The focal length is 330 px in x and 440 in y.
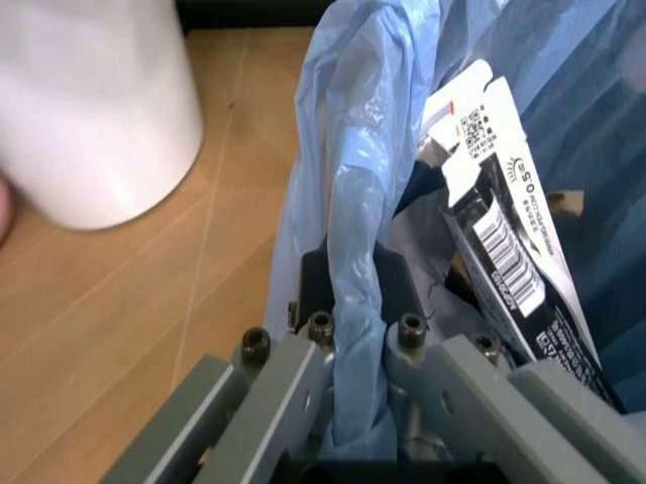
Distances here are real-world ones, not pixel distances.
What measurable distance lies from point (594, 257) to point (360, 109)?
193 millimetres

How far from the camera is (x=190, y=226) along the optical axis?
0.591m

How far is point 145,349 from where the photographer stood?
1.585ft

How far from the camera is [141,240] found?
0.575 m

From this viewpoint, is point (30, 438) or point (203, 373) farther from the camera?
point (30, 438)

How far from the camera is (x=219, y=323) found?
1.659 ft

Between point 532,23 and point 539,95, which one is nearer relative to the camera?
point 532,23

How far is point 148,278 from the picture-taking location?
0.539 m

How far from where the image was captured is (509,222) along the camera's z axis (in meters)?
0.150

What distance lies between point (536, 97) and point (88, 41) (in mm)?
499

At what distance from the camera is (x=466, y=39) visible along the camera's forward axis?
146 millimetres

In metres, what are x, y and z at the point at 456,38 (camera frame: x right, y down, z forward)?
(0.061, -0.069, 0.145)

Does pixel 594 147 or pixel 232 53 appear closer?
pixel 594 147

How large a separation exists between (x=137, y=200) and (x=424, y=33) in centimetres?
58.8

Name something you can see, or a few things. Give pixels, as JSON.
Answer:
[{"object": "black-and-white carton", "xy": [501, 247]}]

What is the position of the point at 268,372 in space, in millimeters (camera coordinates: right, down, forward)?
(-12, 23, 77)

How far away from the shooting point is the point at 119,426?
0.435 metres

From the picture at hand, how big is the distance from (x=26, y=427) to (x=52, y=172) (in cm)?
27.4
